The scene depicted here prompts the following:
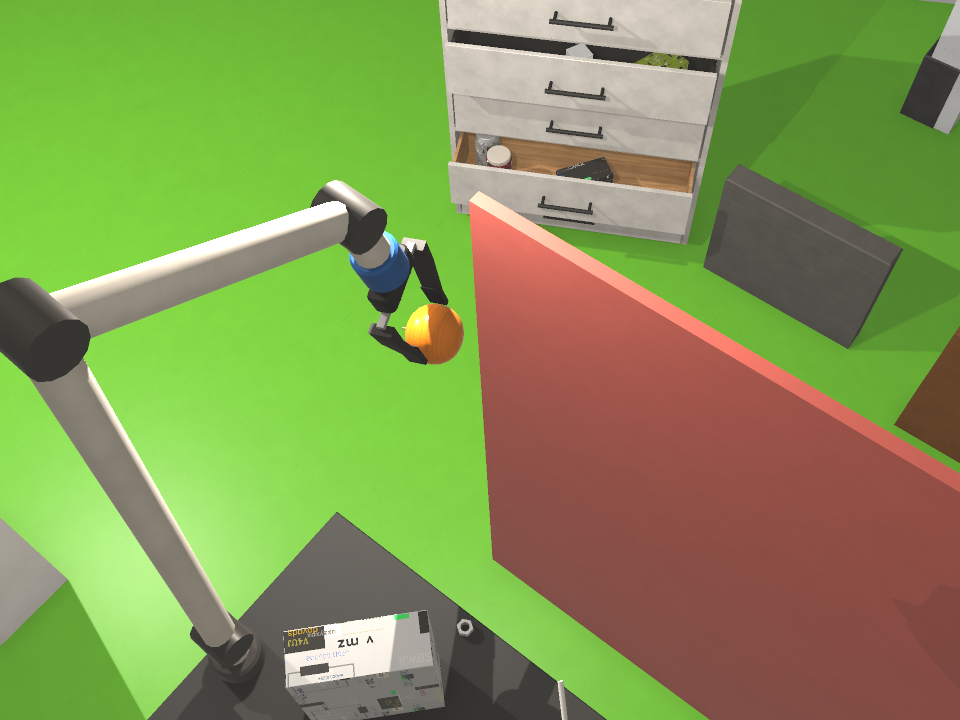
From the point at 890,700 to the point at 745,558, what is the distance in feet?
1.032

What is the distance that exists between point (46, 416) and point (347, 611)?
1578 mm

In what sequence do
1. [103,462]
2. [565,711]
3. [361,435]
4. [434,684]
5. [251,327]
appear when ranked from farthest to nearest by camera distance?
1. [251,327]
2. [361,435]
3. [434,684]
4. [565,711]
5. [103,462]

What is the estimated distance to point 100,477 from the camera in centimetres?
87.8

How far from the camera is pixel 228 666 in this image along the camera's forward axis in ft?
4.169

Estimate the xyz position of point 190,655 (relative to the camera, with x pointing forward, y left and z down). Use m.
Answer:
(2.309, 0.651, 0.664)

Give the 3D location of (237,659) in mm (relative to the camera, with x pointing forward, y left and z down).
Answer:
(1281, 302, 374)

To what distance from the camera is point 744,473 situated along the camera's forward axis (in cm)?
133.9

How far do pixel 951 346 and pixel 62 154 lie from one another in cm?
252.3

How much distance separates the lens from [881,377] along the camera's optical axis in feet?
8.589

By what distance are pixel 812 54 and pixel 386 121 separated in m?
1.352

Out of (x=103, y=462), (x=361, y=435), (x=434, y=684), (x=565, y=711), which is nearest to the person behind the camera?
(x=103, y=462)

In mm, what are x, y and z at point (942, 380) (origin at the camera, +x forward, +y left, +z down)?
(2315, -1042, 46)

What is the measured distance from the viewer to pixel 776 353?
8.744ft

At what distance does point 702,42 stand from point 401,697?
5.238 ft

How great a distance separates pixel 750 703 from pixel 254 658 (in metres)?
1.062

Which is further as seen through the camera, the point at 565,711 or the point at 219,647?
the point at 219,647

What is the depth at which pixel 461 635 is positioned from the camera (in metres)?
1.363

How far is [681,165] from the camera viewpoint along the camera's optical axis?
2694 mm

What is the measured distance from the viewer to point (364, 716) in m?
1.299

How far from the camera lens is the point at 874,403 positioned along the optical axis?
8.465 feet

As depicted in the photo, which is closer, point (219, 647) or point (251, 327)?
point (219, 647)

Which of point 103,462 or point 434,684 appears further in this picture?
point 434,684
